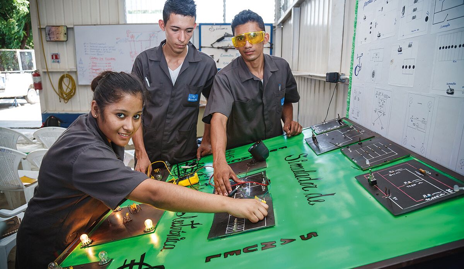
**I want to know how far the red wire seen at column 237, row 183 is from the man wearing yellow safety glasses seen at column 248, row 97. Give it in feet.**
1.8ft

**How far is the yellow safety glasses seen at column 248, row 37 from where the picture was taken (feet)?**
4.8ft

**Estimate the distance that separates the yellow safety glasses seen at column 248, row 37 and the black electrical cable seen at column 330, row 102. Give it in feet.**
2.3ft

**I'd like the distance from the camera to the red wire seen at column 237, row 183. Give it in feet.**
3.8ft

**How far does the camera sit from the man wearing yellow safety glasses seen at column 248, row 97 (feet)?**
5.2ft

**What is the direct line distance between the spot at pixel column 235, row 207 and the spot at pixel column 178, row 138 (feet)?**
2.7ft

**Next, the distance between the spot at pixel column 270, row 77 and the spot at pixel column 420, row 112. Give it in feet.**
2.3ft

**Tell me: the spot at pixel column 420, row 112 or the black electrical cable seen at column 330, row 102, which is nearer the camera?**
The spot at pixel column 420, row 112

